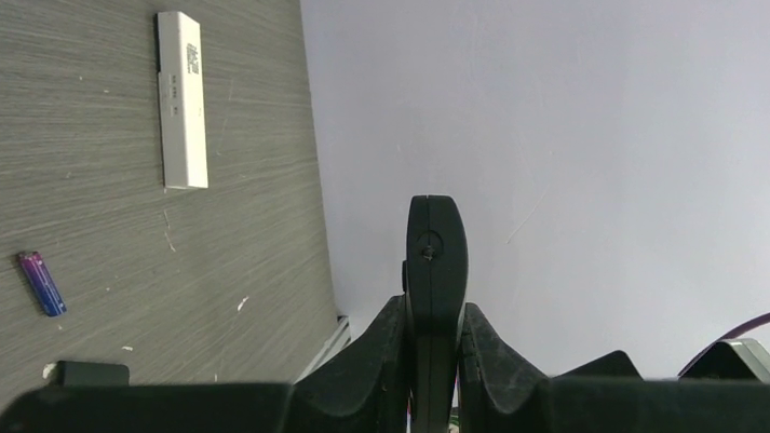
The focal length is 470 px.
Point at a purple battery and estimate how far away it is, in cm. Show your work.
Pixel: (30, 259)
Opposite edges: (26, 252), (58, 315)
Apparent span = √((58 - 26)² + (315 - 252)²) = 71 px
True span ≈ 4.4 cm
Distance = focal length × true span / apparent span = 470 × 4.4 / 71 = 29.1 cm
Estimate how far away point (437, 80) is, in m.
0.751
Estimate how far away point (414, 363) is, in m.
0.108
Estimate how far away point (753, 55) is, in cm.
70.3
